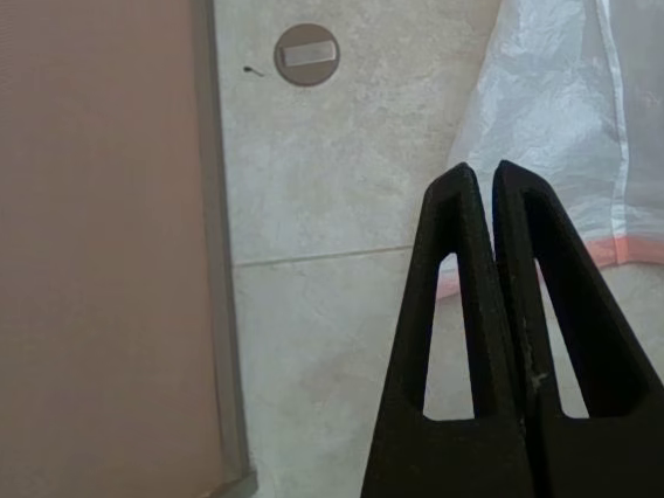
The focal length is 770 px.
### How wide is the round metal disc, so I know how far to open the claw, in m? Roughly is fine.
0.06 m

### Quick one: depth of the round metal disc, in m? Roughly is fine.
0.70 m

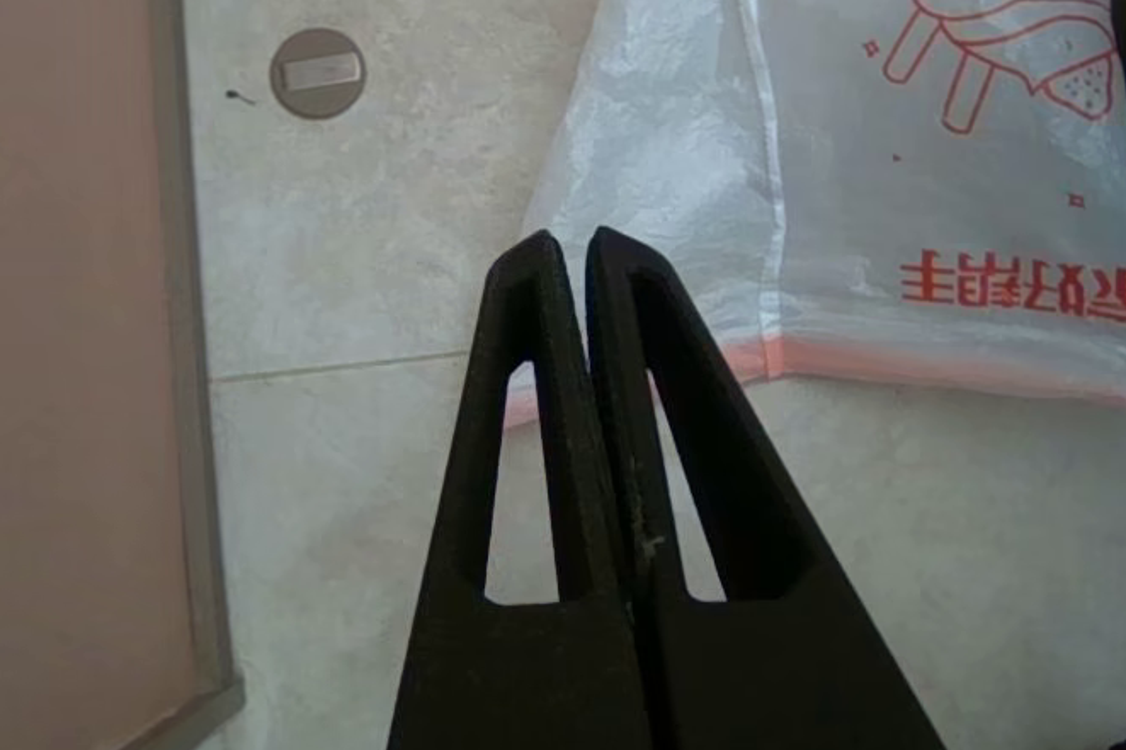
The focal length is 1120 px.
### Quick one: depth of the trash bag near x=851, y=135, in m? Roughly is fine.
0.58 m

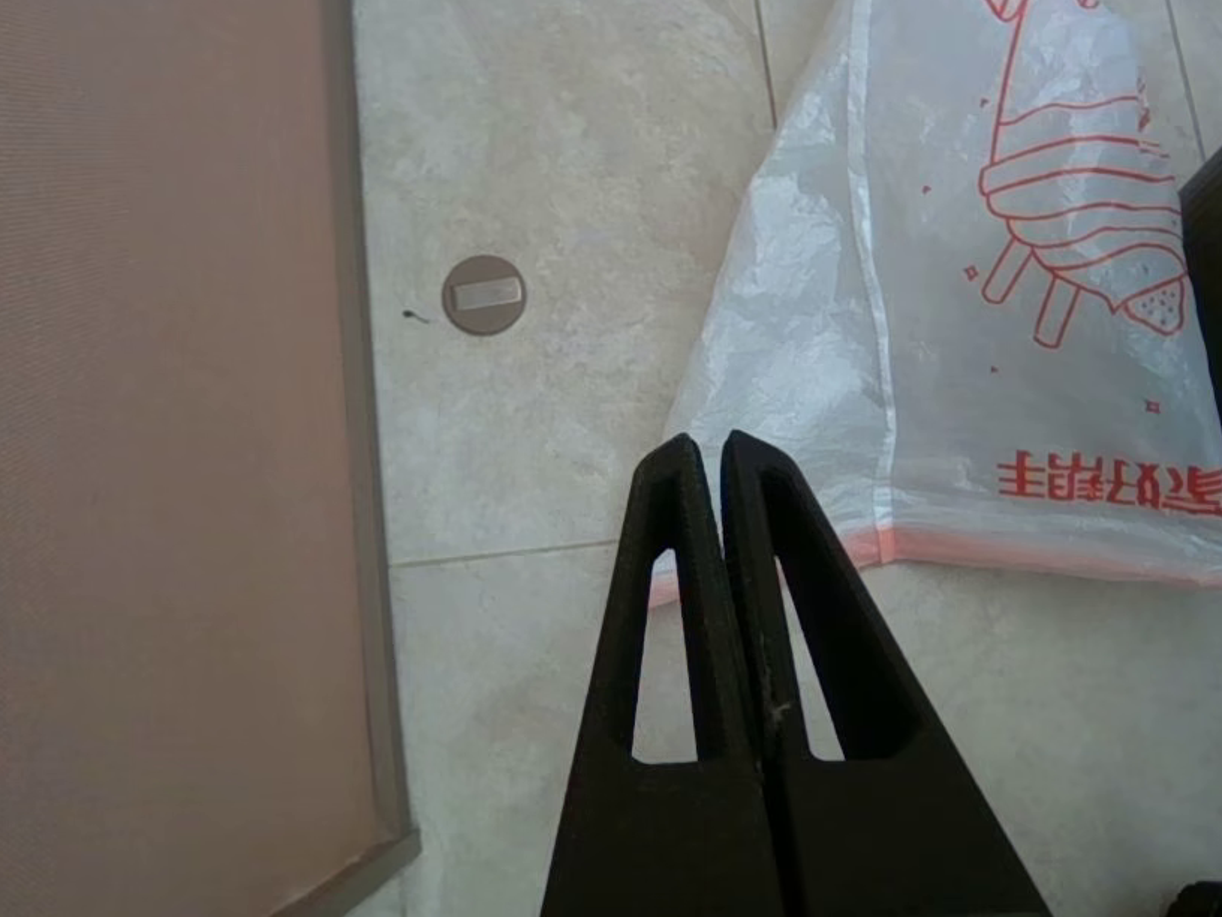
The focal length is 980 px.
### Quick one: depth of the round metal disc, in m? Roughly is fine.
0.70 m

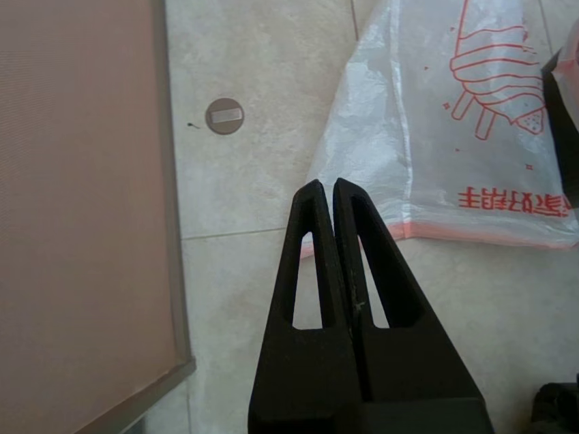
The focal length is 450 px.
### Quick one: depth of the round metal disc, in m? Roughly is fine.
0.70 m

